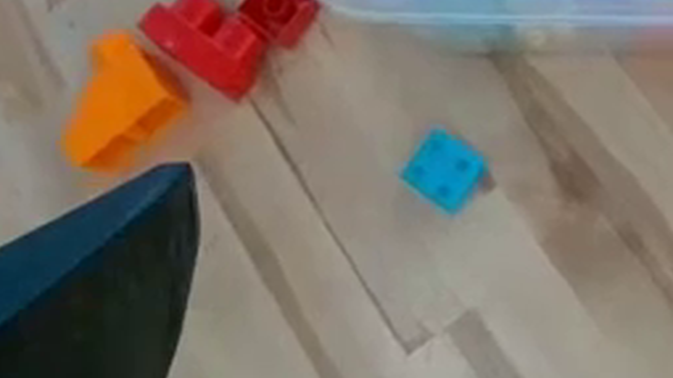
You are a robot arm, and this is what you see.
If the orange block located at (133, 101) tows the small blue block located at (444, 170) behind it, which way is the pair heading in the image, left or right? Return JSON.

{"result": "left"}

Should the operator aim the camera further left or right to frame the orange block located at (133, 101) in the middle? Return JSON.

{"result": "left"}

